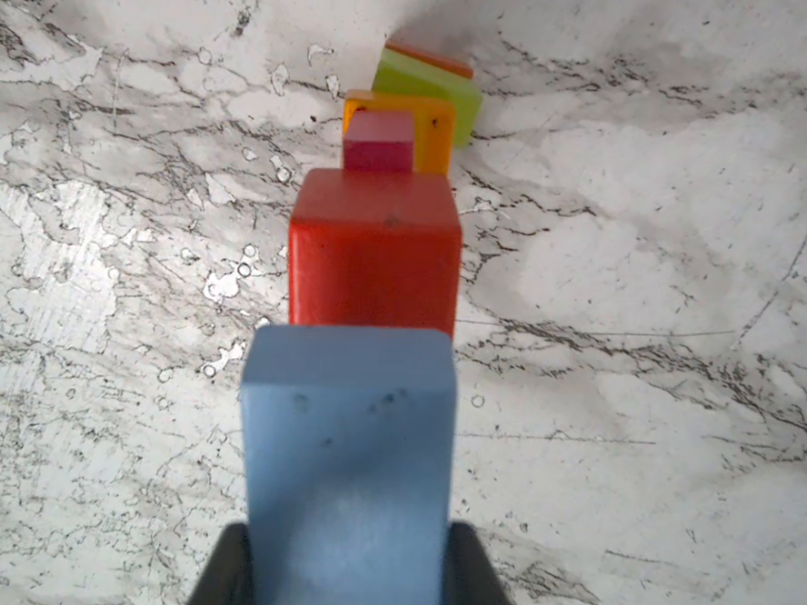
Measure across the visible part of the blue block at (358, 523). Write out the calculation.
Real span ≈ 2.7 cm
Edges: (249, 519), (447, 528)
Apparent span = √((447 - 249)² + (528 - 519)²) = 198 px
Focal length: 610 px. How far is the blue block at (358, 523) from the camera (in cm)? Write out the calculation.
Depth = focal length × real span / apparent span = 610 × 2.7 / 198 = 8.3 cm
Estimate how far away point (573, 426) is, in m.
0.25
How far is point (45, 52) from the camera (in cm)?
21.6
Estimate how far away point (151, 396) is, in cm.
26.1
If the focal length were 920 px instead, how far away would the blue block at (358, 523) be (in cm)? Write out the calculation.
Depth = focal length × real span / apparent span = 920 × 2.7 / 198 = 12.5 cm
